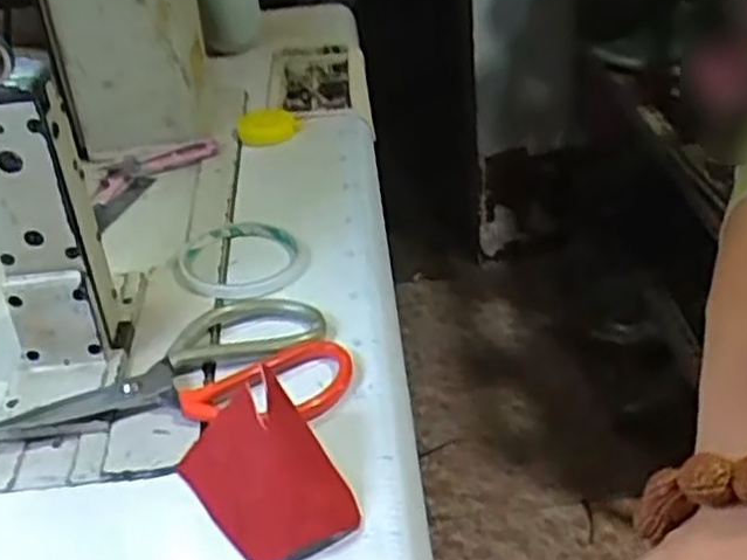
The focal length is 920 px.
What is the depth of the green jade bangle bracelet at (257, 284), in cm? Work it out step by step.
Endpoints: (173, 261), (309, 261)
Real size ~ 9.4 cm
Apparent size = 309 - 173 = 136 px
Distance = focal length * real size / apparent size = 920 * 9.4 / 136 = 63.6 cm
